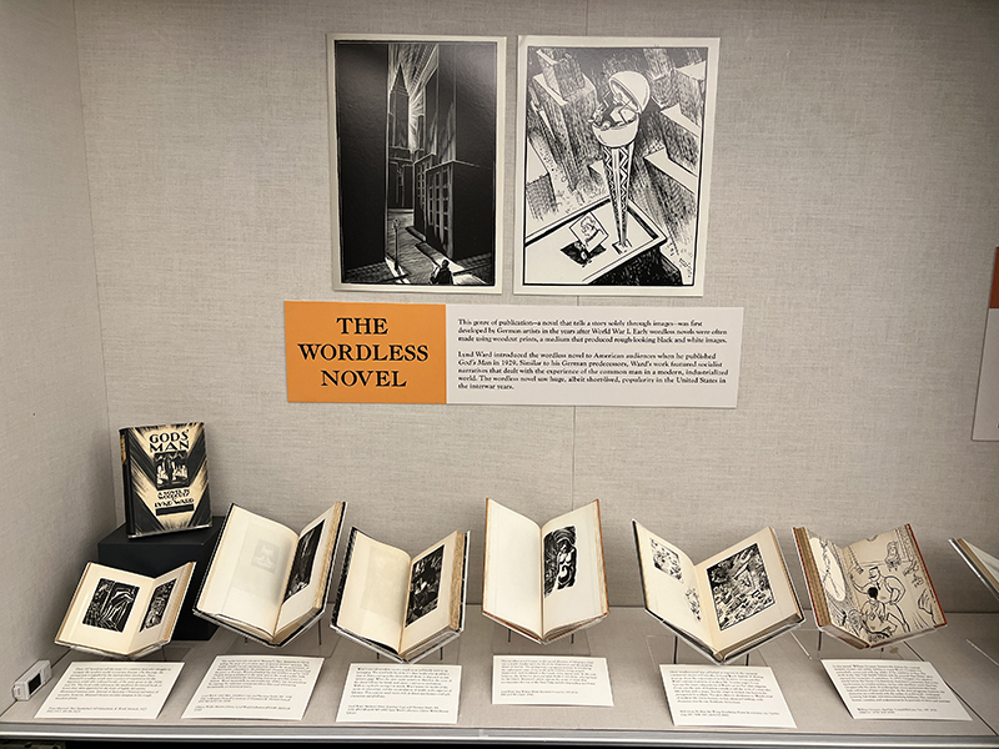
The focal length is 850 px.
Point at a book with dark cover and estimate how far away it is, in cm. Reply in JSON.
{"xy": [165, 478], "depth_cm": 148.3}
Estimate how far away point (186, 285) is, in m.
1.503
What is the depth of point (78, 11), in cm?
142.7
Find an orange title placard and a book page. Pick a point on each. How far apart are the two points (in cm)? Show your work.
Orange title placard: pixel (366, 352), depth ≈ 152.3 cm
Book page: pixel (572, 568), depth ≈ 142.3 cm
Offset across the image ≈ 51.2 cm
Depth offset = 152.3 - 142.3 = 10.0 cm
Total distance = sqrt(offset across the image^2 + depth offset^2) = sqrt(51.2^2 + 10.0^2) = 52.2 cm
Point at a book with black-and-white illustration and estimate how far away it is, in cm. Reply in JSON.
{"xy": [719, 593], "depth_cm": 145.7}
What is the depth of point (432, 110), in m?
1.443
